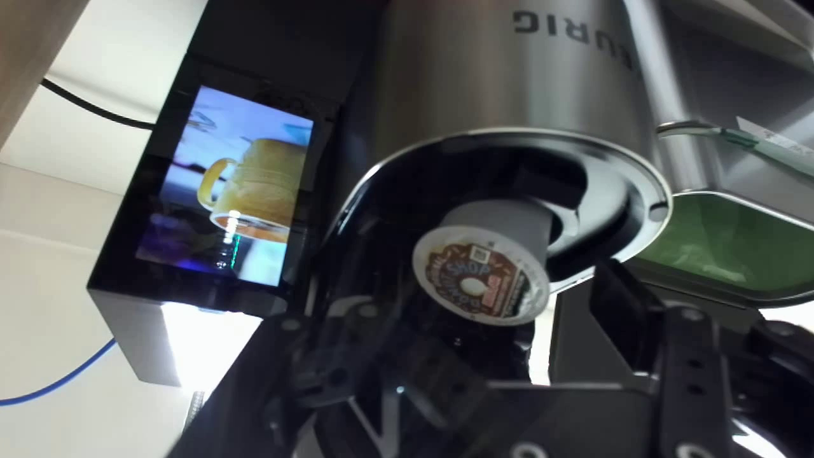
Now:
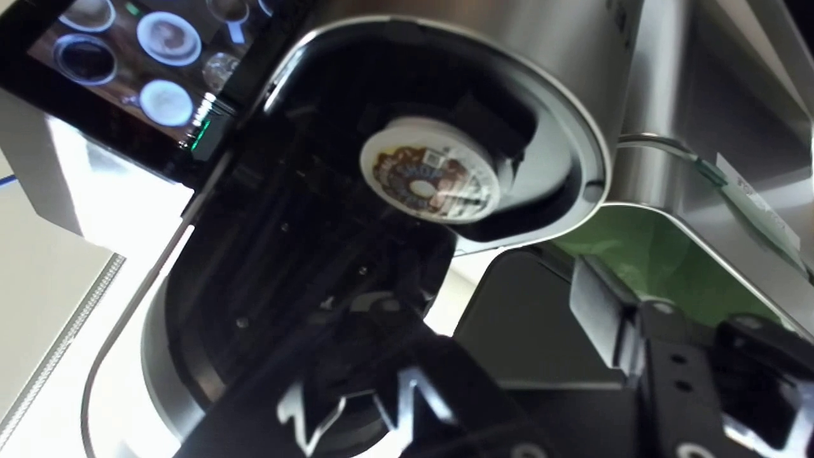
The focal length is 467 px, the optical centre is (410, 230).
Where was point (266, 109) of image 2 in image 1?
[339, 233]
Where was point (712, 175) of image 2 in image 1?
[741, 140]
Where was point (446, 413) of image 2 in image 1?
on the gripper
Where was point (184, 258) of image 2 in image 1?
hidden
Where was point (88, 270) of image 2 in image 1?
[175, 412]
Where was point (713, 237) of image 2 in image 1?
[766, 197]
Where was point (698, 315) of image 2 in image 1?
[776, 269]
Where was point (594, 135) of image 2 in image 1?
[647, 169]
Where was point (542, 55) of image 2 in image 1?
[581, 122]
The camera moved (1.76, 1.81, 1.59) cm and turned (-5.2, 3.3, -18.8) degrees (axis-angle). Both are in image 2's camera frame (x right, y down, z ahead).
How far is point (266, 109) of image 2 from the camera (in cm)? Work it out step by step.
In image 1: (339, 233)
Lens distortion: small
Without the rotation = (339, 233) rotated by (5.2, -3.3, 18.8) degrees = (321, 163)
Shift in x = 321 - 266 = 55 px
Pixels from centre = 321 - 410 = -89 px
Depth = (focal length * move right - pixels from centre * move ahead) / shift = (467 * 1.76 - (-89) * 1.59) / 55 = (821.92 - (-141.51)) / 55 = 963.43 / 55 = 17.5 cm
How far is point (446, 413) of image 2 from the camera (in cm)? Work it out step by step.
In image 1: it moves with the camera, so can't triangulate
Depth: about 8.1 cm
